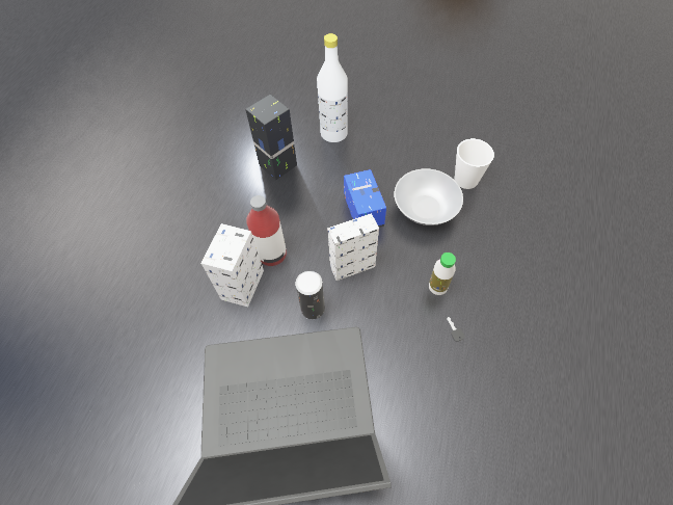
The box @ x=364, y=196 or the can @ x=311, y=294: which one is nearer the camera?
can
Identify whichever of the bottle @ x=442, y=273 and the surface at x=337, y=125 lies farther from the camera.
surface at x=337, y=125
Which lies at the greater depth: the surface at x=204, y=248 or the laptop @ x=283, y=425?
surface at x=204, y=248
